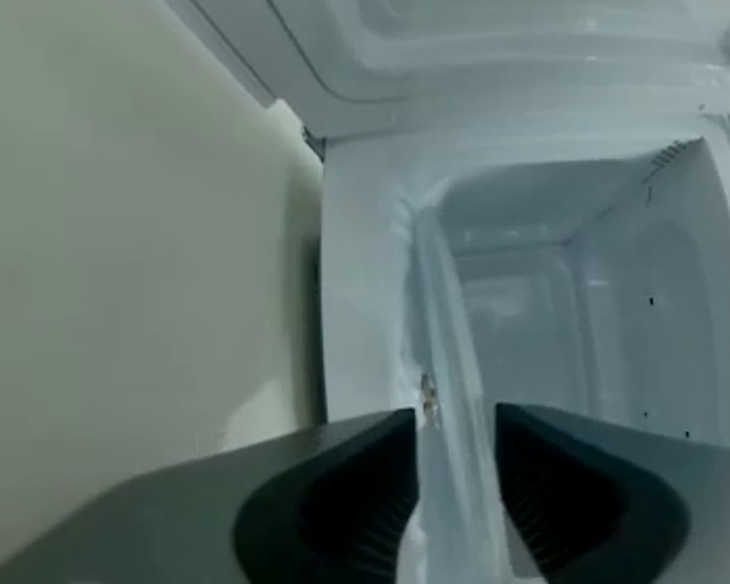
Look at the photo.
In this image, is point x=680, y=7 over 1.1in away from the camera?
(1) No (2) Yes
(2) Yes
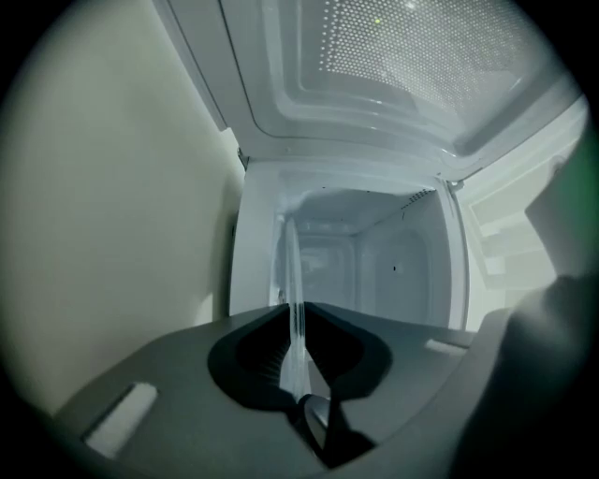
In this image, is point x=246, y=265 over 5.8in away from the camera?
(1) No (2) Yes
(1) No
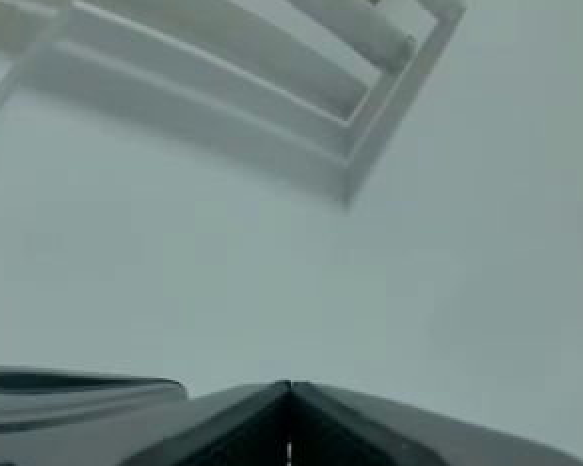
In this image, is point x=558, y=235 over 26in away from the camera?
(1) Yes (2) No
(2) No
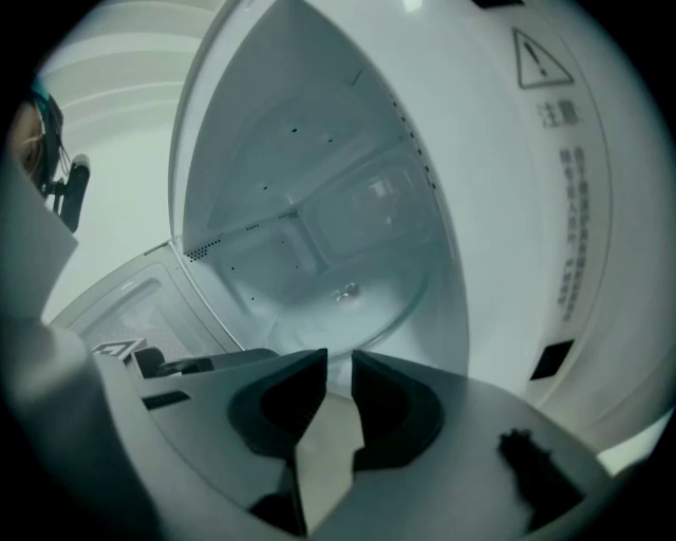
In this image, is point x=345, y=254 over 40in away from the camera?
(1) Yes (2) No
(2) No
